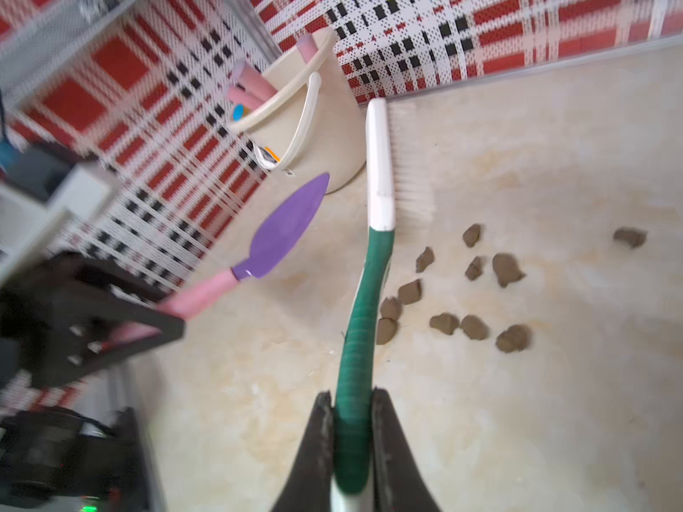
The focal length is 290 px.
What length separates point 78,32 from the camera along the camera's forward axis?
48.9 cm

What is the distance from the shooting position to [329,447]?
74 millimetres

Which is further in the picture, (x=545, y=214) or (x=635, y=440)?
(x=545, y=214)

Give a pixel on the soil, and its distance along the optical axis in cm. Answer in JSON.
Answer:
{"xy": [506, 267], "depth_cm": 27.2}

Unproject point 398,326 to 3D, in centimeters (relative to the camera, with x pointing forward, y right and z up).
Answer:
(31.0, 6.3, -7.1)

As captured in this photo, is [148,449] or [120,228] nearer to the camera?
[148,449]

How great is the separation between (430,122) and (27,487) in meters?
0.687

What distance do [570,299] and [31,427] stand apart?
0.584 metres

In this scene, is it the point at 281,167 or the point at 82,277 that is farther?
the point at 281,167

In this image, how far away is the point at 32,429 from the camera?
1.139ft

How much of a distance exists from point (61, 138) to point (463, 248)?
2.333 ft

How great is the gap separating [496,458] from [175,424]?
427mm

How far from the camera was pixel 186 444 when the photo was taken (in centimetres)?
39.3

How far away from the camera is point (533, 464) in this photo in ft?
0.640

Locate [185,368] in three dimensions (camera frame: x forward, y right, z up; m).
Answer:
(0.489, -0.259, -0.175)

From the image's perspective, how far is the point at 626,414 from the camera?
0.598 feet

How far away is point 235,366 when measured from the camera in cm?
42.4

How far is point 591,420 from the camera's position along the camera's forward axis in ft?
0.624
